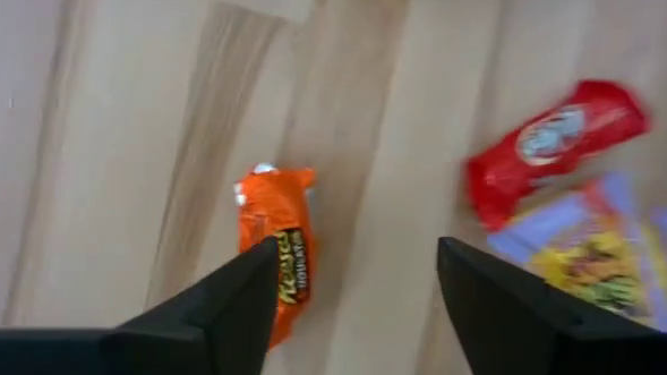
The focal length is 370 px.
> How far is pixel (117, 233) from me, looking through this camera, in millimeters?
159 millimeters.
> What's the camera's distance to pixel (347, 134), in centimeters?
17 centimeters.
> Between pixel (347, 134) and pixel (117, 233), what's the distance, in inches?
4 inches.
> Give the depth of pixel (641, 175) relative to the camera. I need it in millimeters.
190 millimeters.
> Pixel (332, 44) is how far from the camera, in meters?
0.17 meters.
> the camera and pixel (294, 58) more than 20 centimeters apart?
No.
